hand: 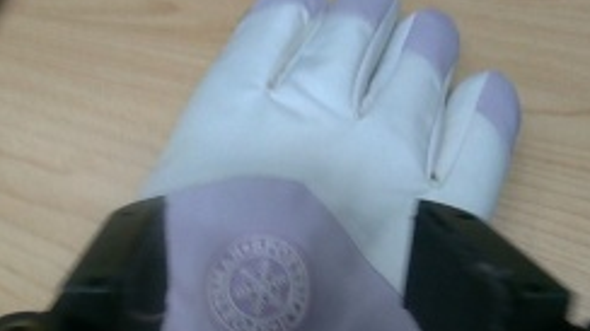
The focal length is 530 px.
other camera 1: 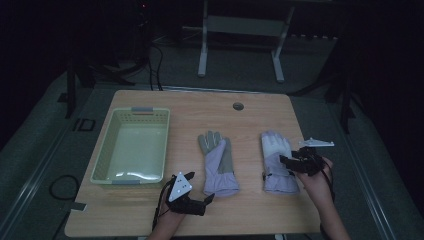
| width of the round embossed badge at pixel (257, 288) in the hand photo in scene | 2.5 centimetres. |
